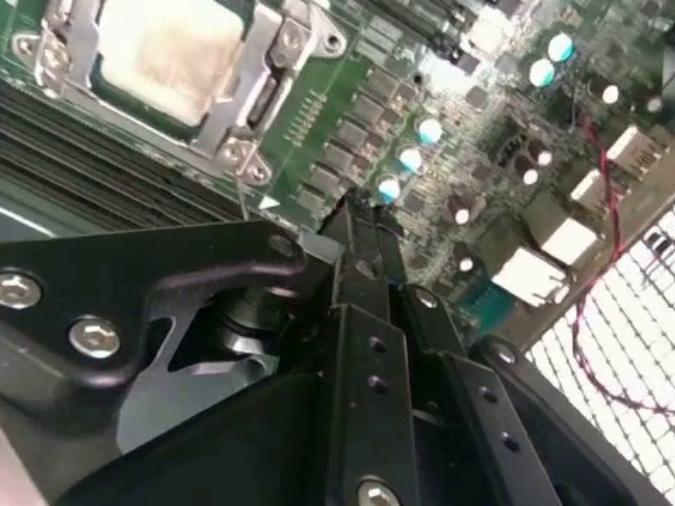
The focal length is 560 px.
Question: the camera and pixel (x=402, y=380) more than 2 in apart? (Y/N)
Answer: Y

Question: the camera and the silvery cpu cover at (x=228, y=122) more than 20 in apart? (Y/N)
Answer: N

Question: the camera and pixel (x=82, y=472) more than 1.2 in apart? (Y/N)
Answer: Y

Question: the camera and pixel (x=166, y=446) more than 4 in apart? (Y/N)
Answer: N

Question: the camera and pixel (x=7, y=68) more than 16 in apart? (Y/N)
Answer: N

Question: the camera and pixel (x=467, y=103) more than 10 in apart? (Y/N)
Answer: N

